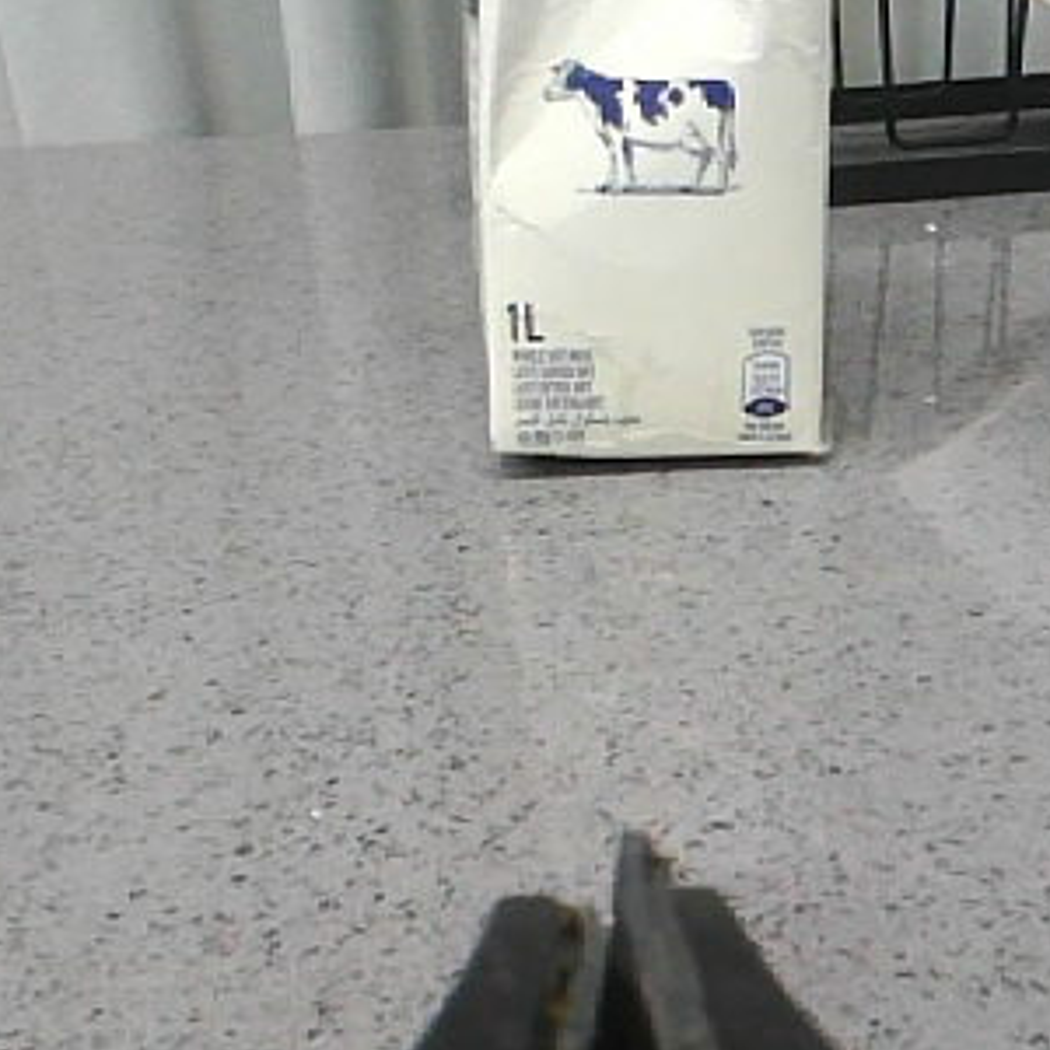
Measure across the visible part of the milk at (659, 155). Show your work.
Real span: about 7.3 cm
Edges: (474, 155), (827, 155)
Apparent span = 827 - 474 = 353 px
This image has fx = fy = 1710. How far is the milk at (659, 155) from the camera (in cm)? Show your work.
Depth = focal length * real span / apparent span = 1710 * 7.3 / 353 = 35.4 cm
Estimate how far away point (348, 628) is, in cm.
32.7
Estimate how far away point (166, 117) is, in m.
0.754
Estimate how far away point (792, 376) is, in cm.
37.4
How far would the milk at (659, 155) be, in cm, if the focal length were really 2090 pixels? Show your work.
Depth = focal length * real span / apparent span = 2090 * 7.3 / 353 = 43.2 cm
